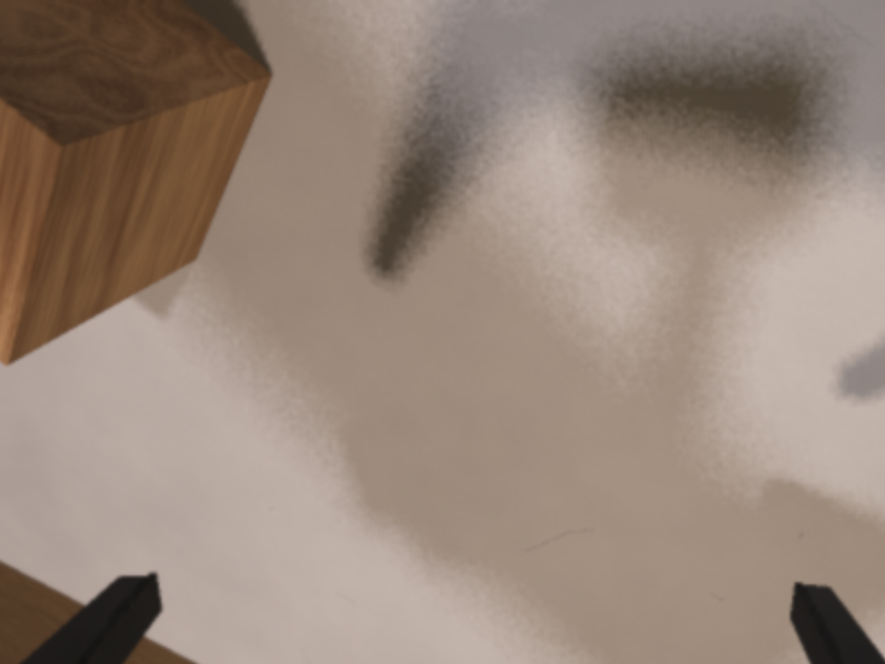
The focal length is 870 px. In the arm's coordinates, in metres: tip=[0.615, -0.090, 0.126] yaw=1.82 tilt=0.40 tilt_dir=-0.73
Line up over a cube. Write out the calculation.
Cube: at (43, 153)
Going straight down, the gripper lands at: (606, 379)
Gap right in the image ≈ -0.083 m
Gap up in the image ≈ 0.057 m
Image right, in the arm's axes = (cos(yaw), sin(yaw)) = (cos(1.82), sin(1.82)) = (-0.247, 0.969)
Image up, in the arm's axes = (-sin(yaw), cos(yaw)) = (-0.969, -0.247)
Move = gap right * image right + gap up * image up = -0.083 * (-0.247, 0.969) + 0.057 * (-0.969, -0.247) = (-0.035, -0.095) m
New position = tip + move = (0.615, -0.090) + (-0.035, -0.095) = (0.580, -0.185) m
Distance to move = sqrt((-0.035)^2 + (-0.095)^2) = 0.101 m
Lined up to begin with (within 0.02 m)? 0.101 >= 0.02, so no
